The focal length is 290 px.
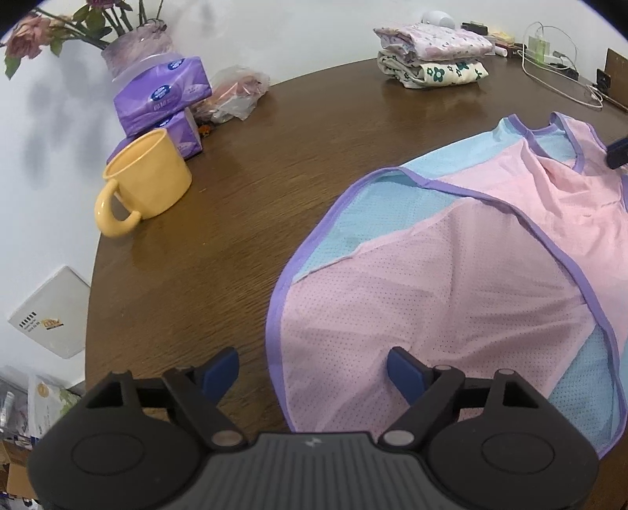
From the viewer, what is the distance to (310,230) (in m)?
0.233

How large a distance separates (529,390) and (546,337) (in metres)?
0.102

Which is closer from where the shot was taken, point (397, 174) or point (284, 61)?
point (397, 174)

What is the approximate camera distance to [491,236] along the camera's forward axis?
19.0 cm

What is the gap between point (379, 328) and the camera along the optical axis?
0.173m

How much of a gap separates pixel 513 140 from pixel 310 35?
19.53 inches

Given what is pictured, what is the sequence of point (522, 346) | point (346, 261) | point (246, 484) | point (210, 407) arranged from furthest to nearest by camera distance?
point (346, 261) > point (522, 346) > point (210, 407) > point (246, 484)

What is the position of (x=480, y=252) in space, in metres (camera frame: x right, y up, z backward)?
(0.120, 0.021, -0.185)

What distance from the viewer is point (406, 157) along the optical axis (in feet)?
0.877

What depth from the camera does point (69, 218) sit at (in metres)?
0.529

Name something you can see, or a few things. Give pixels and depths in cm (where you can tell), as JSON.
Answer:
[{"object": "clear plastic bag", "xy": [235, 93]}, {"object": "yellow mug", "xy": [145, 184], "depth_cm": 27.0}]

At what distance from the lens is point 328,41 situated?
0.492 m

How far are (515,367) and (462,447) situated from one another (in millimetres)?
122

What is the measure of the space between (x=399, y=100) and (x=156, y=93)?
34.1 centimetres

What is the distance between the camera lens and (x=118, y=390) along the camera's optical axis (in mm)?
78

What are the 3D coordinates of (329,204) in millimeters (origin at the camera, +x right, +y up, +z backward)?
(14, 67, -246)

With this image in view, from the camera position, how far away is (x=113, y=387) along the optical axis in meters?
0.076

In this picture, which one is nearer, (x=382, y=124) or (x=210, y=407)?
(x=210, y=407)
